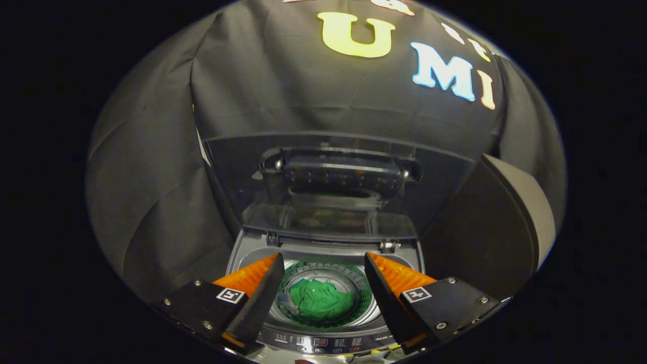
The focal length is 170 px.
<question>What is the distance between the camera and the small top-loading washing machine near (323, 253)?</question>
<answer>Roughly 28.8 cm</answer>
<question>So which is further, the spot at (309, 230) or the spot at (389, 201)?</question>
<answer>The spot at (309, 230)</answer>
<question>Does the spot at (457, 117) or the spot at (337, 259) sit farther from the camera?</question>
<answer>The spot at (457, 117)</answer>
